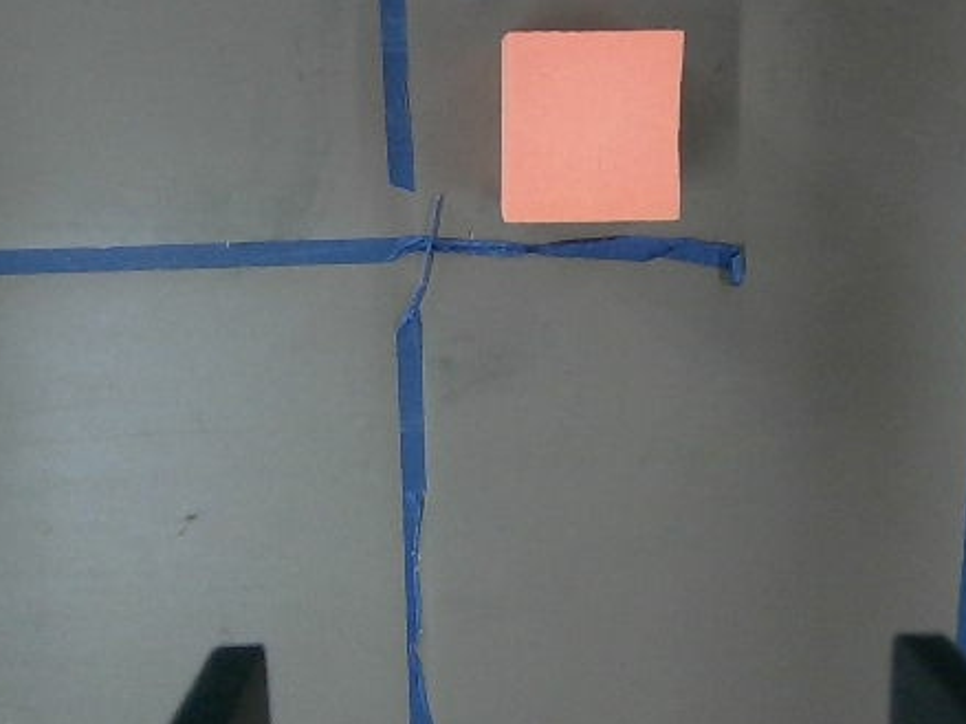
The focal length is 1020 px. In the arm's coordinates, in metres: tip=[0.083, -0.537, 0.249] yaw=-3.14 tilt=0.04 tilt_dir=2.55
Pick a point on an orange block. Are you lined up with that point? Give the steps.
Orange block: at (588, 95)
Spot straight below the gripper: (512, 361)
Gap right in the image ≈ 0.024 m
Gap up in the image ≈ 0.100 m
Image right, in the arm's axes = (cos(yaw), sin(yaw)) = (cos(-3.14), sin(-3.14)) = (-1.000, -0.002)
Image up, in the arm's axes = (-sin(yaw), cos(yaw)) = (0.002, -1.000)
Move = gap right * image right + gap up * image up = 0.024 * (-1.000, -0.002) + 0.100 * (0.002, -1.000) = (-0.024, -0.100) m
Target = tip + move = (0.083, -0.537) + (-0.024, -0.100) = (0.059, -0.637) m
Length of the move = sqrt((-0.024)^2 + (-0.100)^2) = 0.103 m
Lined up (within 0.02 m)? 0.103 >= 0.02, so no
